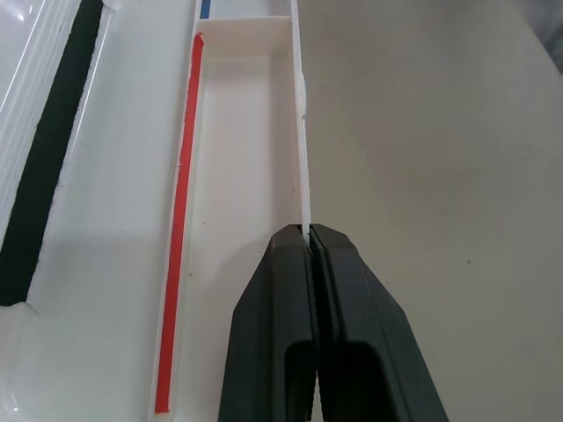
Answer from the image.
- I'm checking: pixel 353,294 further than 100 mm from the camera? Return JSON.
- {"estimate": false}
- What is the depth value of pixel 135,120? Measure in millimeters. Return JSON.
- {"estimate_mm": 124}
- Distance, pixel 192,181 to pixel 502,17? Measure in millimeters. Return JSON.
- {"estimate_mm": 206}
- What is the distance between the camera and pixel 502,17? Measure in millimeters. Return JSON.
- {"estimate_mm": 197}
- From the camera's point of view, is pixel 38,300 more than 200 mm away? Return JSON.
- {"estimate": false}
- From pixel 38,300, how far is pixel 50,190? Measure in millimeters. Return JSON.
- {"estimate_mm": 35}
